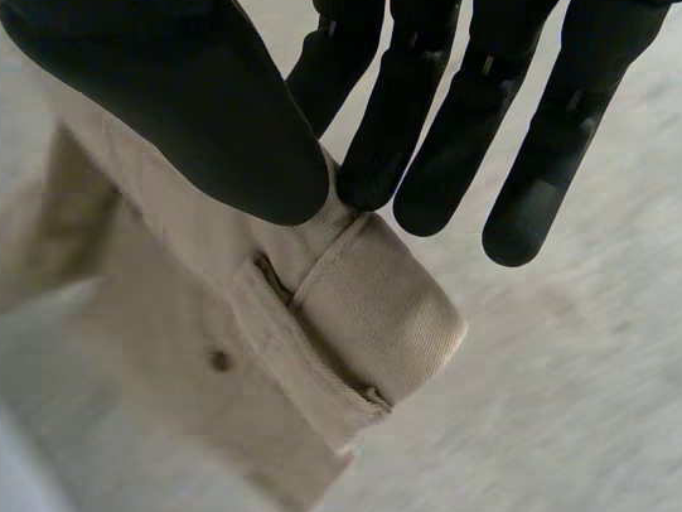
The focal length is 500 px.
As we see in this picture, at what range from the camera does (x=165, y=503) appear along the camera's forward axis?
21.60 inches

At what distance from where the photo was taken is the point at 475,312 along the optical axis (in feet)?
1.855

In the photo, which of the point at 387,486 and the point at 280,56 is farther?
the point at 280,56

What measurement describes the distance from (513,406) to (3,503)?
1.716 feet

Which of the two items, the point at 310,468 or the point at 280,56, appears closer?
the point at 310,468

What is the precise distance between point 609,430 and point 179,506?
47.2 cm

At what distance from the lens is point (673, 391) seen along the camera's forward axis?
1.722 ft

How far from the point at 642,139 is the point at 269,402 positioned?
55.2 cm

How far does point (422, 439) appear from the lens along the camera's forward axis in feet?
1.765

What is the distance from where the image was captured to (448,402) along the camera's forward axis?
54.5cm

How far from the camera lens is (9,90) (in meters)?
0.701

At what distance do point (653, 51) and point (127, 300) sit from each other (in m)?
0.739

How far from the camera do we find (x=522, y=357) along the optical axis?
54.9 cm

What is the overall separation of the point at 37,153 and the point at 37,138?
23 mm

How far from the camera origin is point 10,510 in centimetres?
49.5

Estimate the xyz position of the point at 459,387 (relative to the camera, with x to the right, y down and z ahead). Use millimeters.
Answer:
(132, 146, 547)

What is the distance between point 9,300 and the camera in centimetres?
62.2

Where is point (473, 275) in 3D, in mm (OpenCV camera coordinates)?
(155, 23, 576)

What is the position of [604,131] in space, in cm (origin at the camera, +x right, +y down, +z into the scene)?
(33.1, -15.6, 60.5)

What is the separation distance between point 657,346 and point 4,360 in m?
0.757
